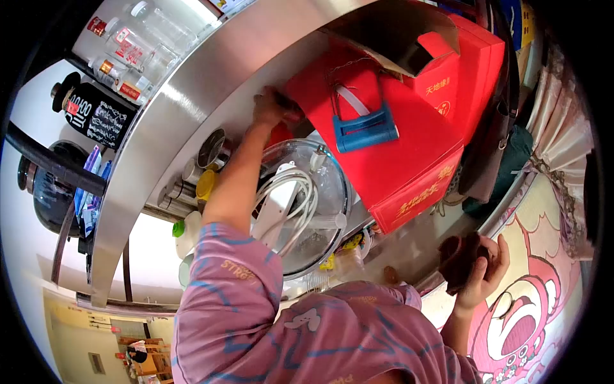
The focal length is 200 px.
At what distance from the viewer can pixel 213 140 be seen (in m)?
0.491

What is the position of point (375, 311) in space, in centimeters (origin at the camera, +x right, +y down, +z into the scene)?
(12.4, 18.5, 26.3)

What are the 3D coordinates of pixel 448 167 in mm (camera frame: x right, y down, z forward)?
(202, -41, 206)

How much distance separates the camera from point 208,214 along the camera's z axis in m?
0.285

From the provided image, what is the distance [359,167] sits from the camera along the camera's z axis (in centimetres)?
23.4

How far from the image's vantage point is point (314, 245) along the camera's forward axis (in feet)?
1.468

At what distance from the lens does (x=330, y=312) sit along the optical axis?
0.238 m

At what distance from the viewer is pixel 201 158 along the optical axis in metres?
0.501

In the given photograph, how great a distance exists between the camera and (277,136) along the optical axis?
19.60 inches

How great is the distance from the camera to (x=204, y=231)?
0.259 meters

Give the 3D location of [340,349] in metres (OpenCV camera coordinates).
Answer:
(0.047, 0.169, 0.167)

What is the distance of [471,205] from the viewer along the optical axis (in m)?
0.923

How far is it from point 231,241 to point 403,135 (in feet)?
0.878

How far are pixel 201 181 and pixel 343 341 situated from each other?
0.484 m
